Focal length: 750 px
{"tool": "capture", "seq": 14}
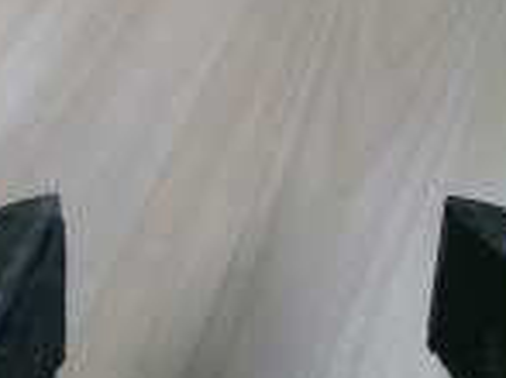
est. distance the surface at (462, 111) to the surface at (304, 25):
1.7 in
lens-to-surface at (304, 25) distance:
7.3 in
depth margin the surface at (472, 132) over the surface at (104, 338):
1.7 in
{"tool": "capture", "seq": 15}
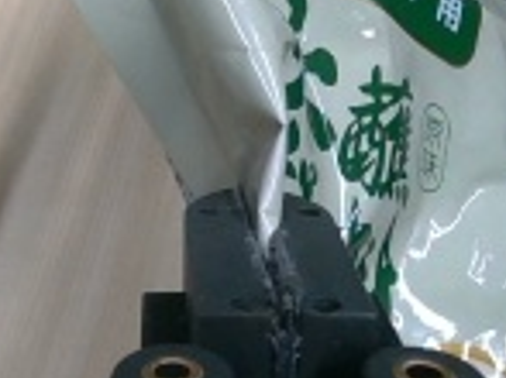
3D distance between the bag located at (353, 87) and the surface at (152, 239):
5.2 in
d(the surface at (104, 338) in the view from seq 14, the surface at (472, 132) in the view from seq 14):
3.9 in
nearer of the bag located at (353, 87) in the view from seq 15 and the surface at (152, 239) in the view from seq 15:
The bag located at (353, 87) in the view from seq 15
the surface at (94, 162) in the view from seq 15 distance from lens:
10.2 in
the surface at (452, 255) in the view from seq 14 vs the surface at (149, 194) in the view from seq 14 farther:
The surface at (149, 194) in the view from seq 14
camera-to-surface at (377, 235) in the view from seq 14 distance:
6.4 in
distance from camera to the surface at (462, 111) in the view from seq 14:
7.2 in
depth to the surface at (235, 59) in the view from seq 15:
3.9 in
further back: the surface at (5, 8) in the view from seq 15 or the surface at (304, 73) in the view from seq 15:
The surface at (5, 8) in the view from seq 15
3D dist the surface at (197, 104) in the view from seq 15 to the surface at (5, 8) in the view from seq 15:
8.6 in
